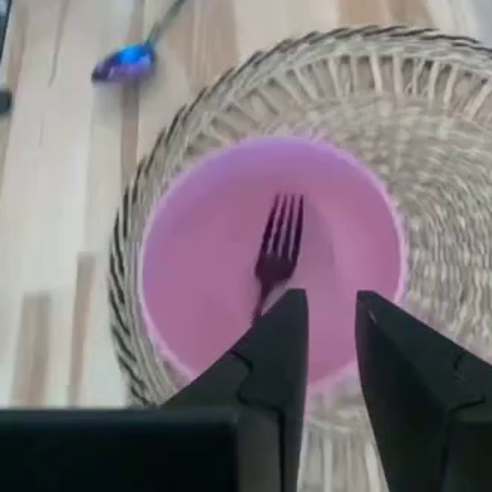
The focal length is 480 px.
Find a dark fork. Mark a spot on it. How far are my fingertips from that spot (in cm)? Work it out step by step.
Where the fingertips would meet: pixel (334, 309), depth ≈ 10.9 cm
Dark fork: pixel (274, 251), depth ≈ 32.1 cm
Ahead = object depth - fingertip depth = 32.1 - 10.9 = 21.2 cm
Right of the fingertips ≈ -2.0 cm
Down from the fingertips ≈ -0.2 cm
Distance = √(ahead² + right² + down²) = √(21.2² + (-2.0)² + (-0.2)²) = 21.3 cm
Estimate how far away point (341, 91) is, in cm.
38.5
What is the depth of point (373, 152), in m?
0.361
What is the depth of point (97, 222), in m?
0.380
